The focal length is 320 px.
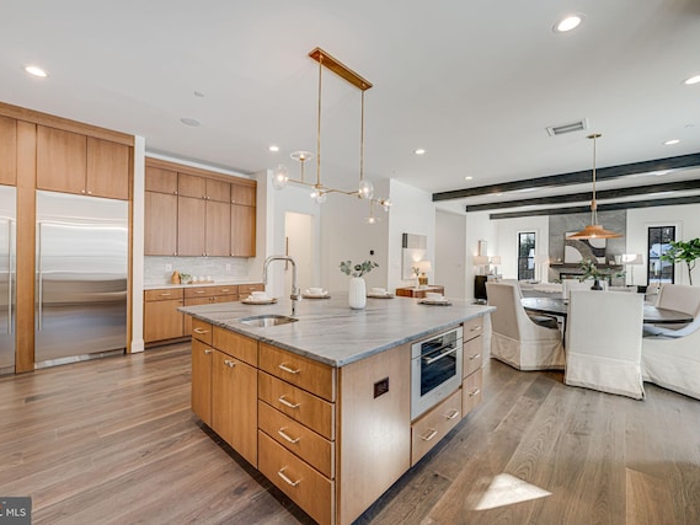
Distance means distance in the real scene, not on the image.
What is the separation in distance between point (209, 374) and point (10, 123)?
11.4 ft

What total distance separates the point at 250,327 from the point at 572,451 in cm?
219

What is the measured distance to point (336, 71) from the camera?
259 cm

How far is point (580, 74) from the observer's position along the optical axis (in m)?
2.67

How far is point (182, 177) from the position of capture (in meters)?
4.71

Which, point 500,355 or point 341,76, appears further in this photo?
point 500,355

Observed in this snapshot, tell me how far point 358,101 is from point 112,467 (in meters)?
3.38

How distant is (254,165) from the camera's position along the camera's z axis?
525 centimetres

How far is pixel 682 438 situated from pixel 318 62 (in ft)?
12.3

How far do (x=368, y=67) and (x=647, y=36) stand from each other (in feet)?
6.20

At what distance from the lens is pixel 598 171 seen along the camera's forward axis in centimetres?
551

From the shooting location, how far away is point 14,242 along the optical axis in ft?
10.3

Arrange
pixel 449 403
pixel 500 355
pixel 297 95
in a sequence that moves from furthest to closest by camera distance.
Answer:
pixel 500 355, pixel 297 95, pixel 449 403

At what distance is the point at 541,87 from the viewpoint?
288 centimetres

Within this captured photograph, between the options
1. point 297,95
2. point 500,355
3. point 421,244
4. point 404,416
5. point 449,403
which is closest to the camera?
point 404,416

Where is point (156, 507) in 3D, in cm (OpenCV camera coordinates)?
(-95, 120, 154)

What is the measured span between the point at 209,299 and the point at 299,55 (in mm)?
3509

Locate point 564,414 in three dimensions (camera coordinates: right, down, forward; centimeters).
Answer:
(170, 122, 262)

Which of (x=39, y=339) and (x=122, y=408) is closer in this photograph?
(x=122, y=408)

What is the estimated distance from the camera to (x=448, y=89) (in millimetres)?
2891

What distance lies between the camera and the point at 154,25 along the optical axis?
2.05 metres

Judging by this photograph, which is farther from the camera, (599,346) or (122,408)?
(599,346)

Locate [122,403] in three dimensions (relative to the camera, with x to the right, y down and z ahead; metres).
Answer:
(-1.89, 1.17, 2.60)
